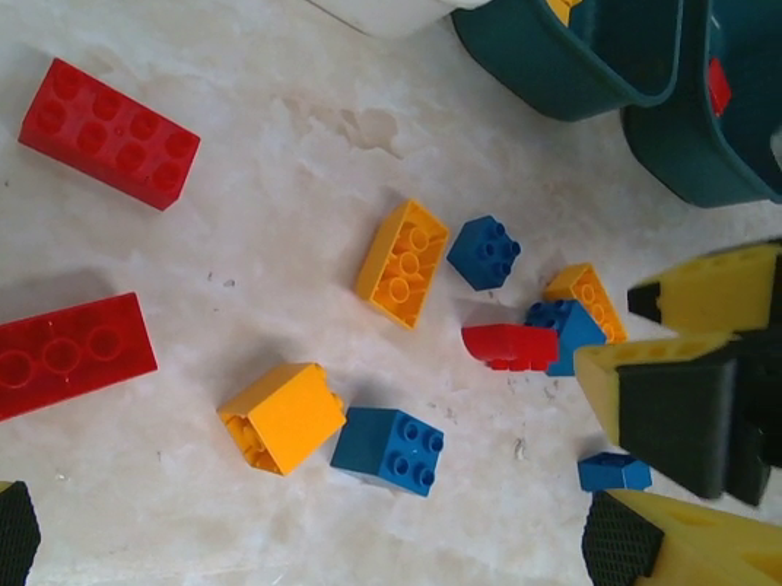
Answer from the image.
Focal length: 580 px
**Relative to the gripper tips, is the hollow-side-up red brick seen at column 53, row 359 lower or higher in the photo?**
In the photo, the hollow-side-up red brick seen at column 53, row 359 appears higher than the gripper tips.

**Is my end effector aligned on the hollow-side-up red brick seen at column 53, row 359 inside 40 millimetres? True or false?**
false

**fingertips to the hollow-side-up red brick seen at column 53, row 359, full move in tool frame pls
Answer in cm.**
The gripper should go 9.1 centimetres left, 3.4 centimetres down and 10.4 centimetres forward.

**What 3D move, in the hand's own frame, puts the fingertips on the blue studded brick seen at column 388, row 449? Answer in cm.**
In the end effector's own frame, reaching the blue studded brick seen at column 388, row 449 takes a move of 3.5 centimetres right, 9.8 centimetres down and 13.3 centimetres forward.

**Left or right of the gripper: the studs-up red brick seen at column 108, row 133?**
Should be left.

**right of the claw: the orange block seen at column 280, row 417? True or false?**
false

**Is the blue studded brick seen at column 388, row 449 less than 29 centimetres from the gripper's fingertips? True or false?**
true

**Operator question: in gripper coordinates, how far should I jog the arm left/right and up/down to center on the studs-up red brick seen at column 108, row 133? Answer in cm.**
To line the gripper up with the studs-up red brick seen at column 108, row 133 in its own frame, it should move 8.0 centimetres left and 3.4 centimetres up.

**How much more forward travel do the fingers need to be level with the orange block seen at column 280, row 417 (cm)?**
I'd say 12.3 centimetres.

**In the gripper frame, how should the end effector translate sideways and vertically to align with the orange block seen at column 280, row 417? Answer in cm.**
In the end effector's frame, pointing the fingers straight at the orange block seen at column 280, row 417 calls for a shift of 1.2 centimetres left and 7.4 centimetres down.

